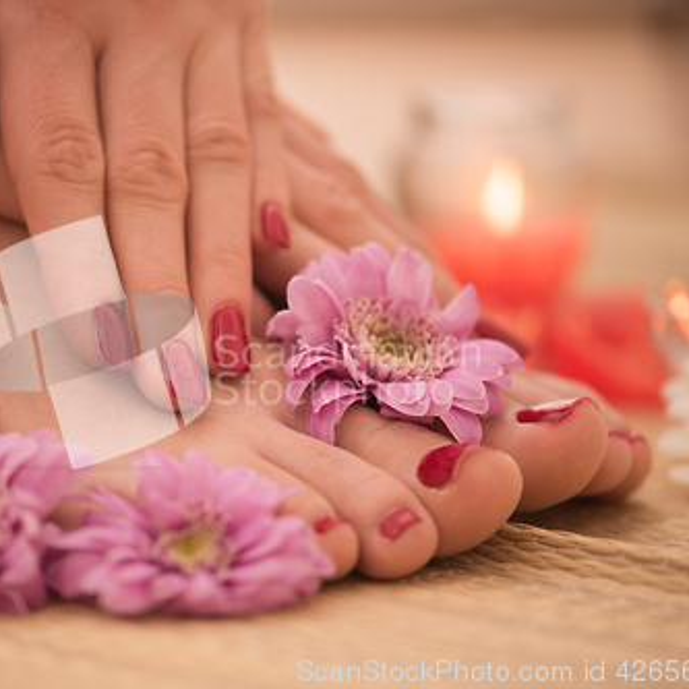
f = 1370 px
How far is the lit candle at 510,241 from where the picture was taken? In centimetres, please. 52.9 centimetres
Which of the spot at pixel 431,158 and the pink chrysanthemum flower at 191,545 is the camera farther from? the spot at pixel 431,158
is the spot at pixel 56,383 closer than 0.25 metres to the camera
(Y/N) N
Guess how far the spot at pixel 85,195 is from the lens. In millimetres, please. 345 millimetres
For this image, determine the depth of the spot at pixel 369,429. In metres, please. 0.323 metres
